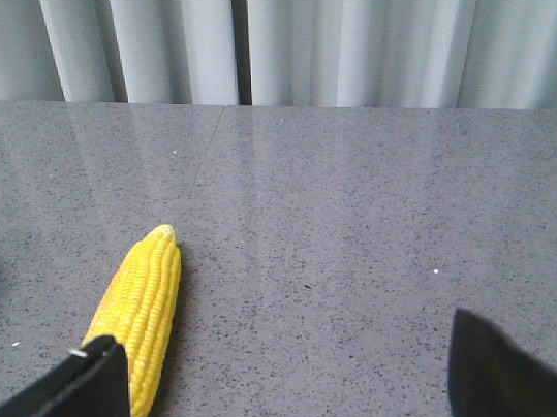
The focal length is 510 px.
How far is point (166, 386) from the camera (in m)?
0.326
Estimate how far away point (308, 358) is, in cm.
34.3
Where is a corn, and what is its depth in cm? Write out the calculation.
Pixel: (134, 313)
Opposite edges: (94, 315), (169, 333)
Apparent size = √((169 - 94)² + (333 - 315)²) = 77 px
Real size ≈ 4.8 cm
Depth = focal length × real size / apparent size = 510 × 4.8 / 77 = 31.8 cm
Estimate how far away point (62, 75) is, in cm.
69.4
